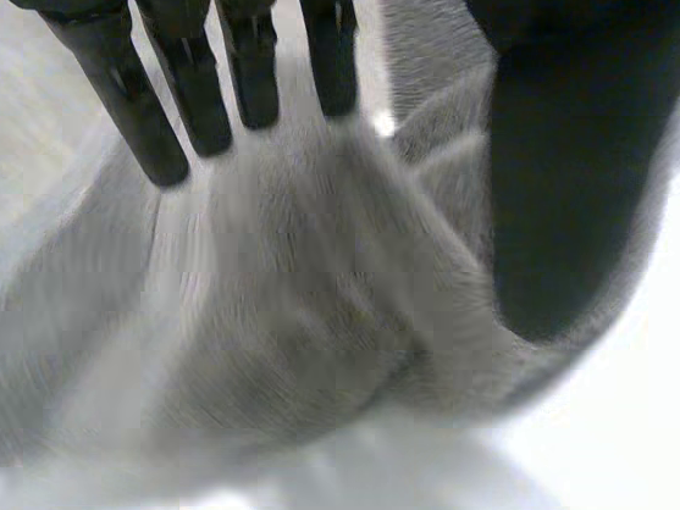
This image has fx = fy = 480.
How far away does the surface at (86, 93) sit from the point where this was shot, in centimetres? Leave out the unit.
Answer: 61.0
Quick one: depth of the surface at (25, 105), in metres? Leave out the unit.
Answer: 0.580
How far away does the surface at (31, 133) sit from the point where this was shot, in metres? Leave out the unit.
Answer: 0.588
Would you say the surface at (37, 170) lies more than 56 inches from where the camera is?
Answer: No
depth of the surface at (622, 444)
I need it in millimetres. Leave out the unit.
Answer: 280
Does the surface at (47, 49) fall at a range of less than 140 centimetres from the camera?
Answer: Yes
